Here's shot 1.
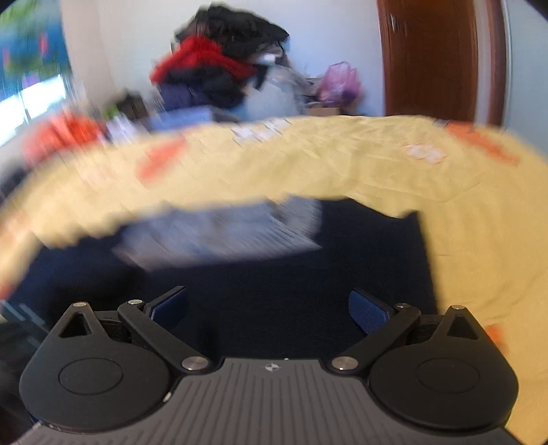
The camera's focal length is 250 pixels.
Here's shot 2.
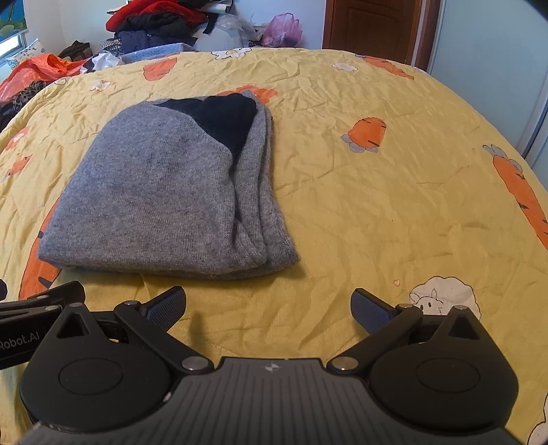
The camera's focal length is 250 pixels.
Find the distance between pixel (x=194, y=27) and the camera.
1321 mm
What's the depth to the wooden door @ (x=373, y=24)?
1581 mm
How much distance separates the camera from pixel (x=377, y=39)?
1693 mm
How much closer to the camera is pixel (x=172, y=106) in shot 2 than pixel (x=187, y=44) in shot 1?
882 mm
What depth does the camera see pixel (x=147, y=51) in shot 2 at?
675 mm
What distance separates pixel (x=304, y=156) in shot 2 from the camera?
263 mm
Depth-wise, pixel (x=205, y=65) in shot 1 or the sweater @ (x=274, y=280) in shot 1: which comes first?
the sweater @ (x=274, y=280) in shot 1
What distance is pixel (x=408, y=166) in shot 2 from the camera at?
253 mm
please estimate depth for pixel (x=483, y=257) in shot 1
159 mm
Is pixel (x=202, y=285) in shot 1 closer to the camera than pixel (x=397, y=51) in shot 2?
yes
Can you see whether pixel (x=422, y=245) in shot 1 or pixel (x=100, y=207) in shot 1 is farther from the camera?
pixel (x=100, y=207) in shot 1
